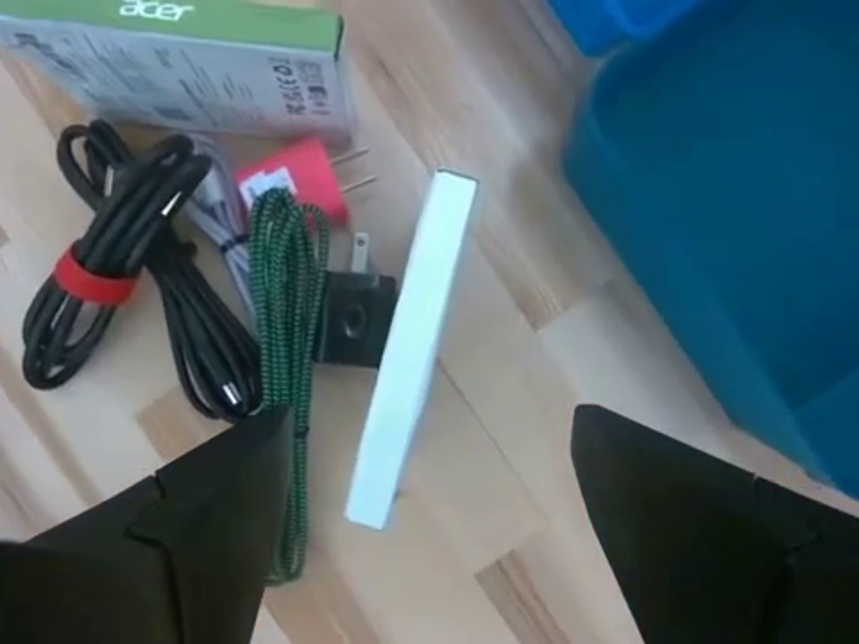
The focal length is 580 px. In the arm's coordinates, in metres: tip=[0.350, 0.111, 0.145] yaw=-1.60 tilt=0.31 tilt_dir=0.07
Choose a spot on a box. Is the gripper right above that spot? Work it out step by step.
Box: pixel (212, 65)
Where the gripper would land: (420, 372)
Error right in the image ~ -0.071 m
Error up in the image ~ 0.102 m
Image right, in the arm's axes = (cos(yaw), sin(yaw)) = (cos(-1.60), sin(-1.60)) = (-0.029, -1.000)
Image up, in the arm's axes = (-sin(yaw), cos(yaw)) = (1.000, -0.029)
Move = error right * image right + error up * image up = -0.071 * (-0.029, -1.000) + 0.102 * (1.000, -0.029) = (0.104, 0.068) m
New position = tip + move = (0.350, 0.111) + (0.104, 0.068) = (0.454, 0.179) m
Distance to move = sqrt(0.104**2 + 0.068**2) = 0.124 m
Lined up (within 0.02 m)? 0.124 >= 0.02, so no
